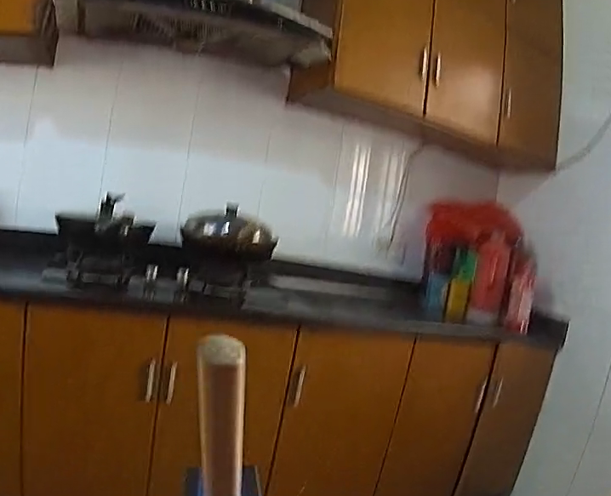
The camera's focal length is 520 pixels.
If you stretched a string from pixel 463,396 straight to pixel 582,168, how long would it be, in m? -> 1.09 meters
How far from the camera would you say pixel 348,397 is, in m? -> 1.58 meters
Need depth of pixel 431,329 from the camera. [m] -> 1.68 meters
the depth at pixel 242,142, in m? -> 1.96 meters
Pixel 582,168 is how far from the camera, in m? -> 1.99 meters
Taking depth into account, what's the distance between pixel 503,61 and pixel 4,413, in m? -> 2.17 meters
